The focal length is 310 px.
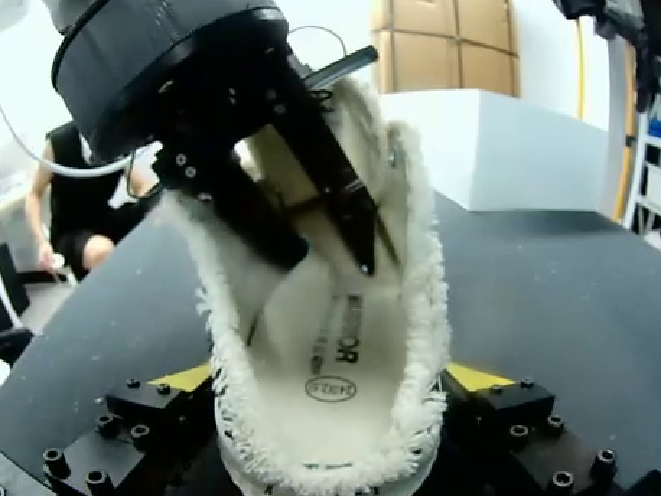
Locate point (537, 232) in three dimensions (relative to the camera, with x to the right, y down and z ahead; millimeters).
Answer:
(223, -18, 276)

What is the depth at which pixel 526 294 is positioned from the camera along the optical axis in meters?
0.177

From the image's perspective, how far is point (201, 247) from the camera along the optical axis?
12.0cm

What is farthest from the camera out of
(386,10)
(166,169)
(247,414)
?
(386,10)

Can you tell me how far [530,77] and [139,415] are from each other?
1938mm

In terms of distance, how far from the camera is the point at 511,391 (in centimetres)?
6.8

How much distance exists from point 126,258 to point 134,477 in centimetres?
25.2

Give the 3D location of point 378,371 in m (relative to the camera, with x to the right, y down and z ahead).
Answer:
(0.018, 0.045, 0.105)

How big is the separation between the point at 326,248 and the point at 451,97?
0.306 metres

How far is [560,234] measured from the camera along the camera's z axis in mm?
273

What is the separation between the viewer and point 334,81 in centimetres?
12.4

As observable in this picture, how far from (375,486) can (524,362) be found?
0.108 metres

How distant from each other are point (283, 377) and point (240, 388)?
0.027 m

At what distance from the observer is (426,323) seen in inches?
3.65

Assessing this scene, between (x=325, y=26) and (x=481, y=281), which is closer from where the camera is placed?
(x=481, y=281)

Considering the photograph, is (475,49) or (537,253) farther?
(475,49)

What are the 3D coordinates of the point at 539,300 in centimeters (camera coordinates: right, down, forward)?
(14.1, 3.4, 17.0)

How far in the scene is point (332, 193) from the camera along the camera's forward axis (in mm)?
137

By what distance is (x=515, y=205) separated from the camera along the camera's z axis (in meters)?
0.342

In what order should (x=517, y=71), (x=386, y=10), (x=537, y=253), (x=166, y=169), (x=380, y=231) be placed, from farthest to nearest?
(x=517, y=71)
(x=386, y=10)
(x=537, y=253)
(x=380, y=231)
(x=166, y=169)

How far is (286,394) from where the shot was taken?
9.7 cm

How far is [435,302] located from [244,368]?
6.4cm

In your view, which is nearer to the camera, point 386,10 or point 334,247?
point 334,247
